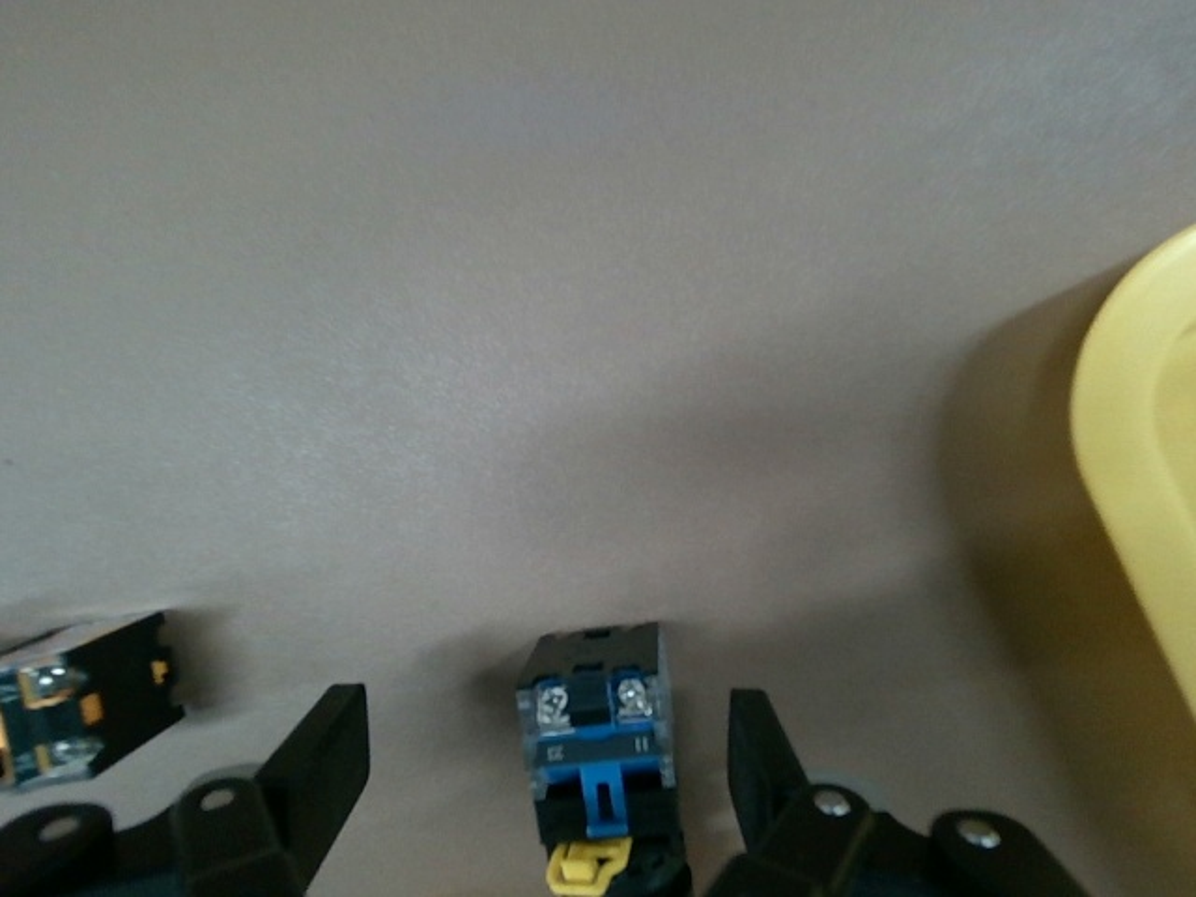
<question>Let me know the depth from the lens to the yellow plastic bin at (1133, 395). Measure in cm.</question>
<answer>I'd estimate 13.2 centimeters.</answer>
